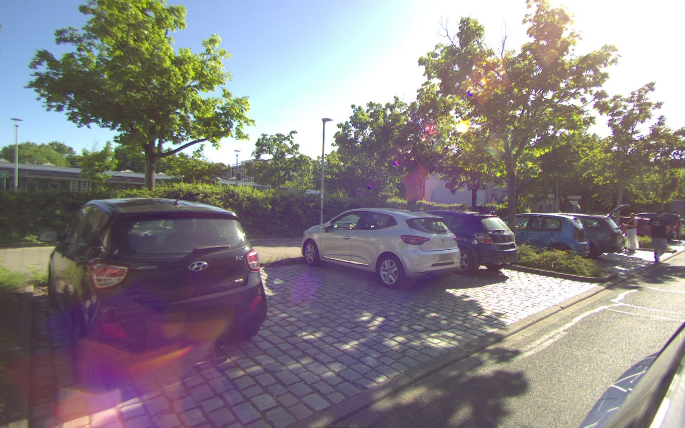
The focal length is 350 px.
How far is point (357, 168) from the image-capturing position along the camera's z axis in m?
39.0

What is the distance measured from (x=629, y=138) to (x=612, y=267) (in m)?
9.20

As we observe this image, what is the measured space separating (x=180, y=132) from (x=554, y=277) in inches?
475

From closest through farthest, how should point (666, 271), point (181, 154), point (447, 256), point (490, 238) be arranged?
1. point (447, 256)
2. point (490, 238)
3. point (666, 271)
4. point (181, 154)

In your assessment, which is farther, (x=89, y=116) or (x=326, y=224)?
(x=89, y=116)

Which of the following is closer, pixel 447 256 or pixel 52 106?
pixel 447 256

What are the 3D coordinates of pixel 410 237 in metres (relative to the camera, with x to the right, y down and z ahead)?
(1.31, 0.47, 6.34)

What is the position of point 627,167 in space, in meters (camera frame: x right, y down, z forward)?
(14.09, -2.01, 17.23)

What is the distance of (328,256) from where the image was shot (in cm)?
809

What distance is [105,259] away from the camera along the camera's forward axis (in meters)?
2.85

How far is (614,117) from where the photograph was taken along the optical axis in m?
17.0

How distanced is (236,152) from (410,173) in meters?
17.6

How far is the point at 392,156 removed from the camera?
19926mm

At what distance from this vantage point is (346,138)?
19.9 meters

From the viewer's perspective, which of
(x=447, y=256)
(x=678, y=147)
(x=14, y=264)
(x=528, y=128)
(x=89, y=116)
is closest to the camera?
(x=14, y=264)

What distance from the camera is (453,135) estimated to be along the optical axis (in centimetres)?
1842

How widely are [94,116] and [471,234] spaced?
11845mm

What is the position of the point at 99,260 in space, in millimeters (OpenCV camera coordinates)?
(-1940, 398, 2875)

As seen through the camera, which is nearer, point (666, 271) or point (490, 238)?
point (490, 238)

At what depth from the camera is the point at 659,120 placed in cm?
1539

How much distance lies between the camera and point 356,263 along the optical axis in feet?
24.1

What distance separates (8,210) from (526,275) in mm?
12852

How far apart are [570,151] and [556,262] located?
2379 cm
